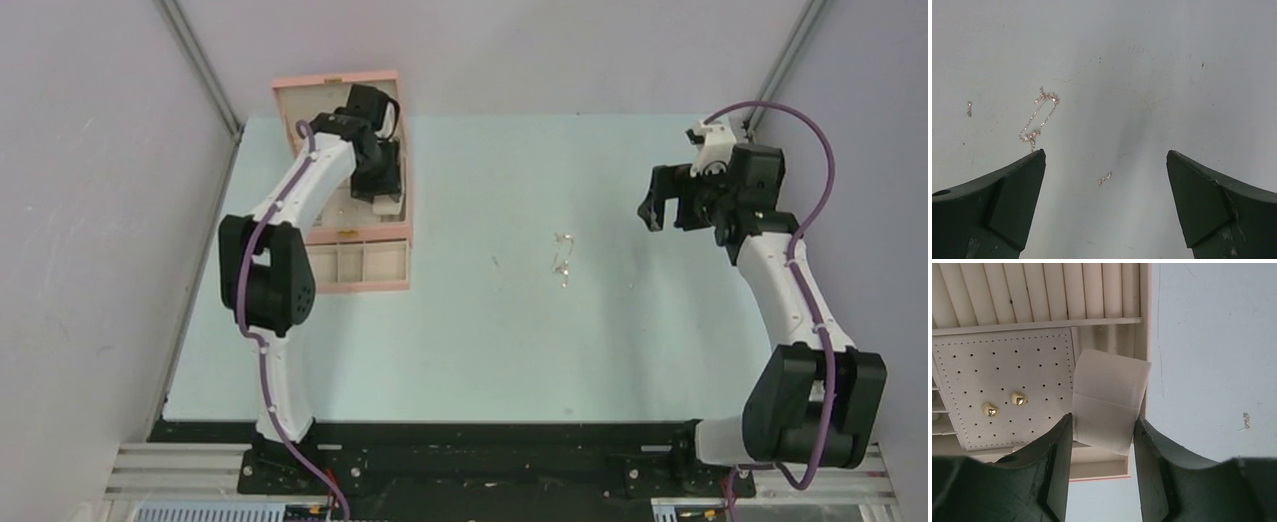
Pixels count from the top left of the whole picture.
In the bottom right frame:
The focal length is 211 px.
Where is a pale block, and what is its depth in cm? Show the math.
Location: (1107, 404)
Edge pixels: (1093, 446), (1116, 354)
Apparent size = √((1116 - 1093)² + (446 - 354)²) = 95 px
Actual size ≈ 6.7 cm
Distance = focal length · actual size / apparent size = 211 · 6.7 / 95 = 14.9 cm
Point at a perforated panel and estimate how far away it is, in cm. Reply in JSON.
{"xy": [1002, 371], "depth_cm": 16.0}
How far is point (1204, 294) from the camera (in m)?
0.22
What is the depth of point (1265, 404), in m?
0.28
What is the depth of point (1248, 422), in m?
0.28
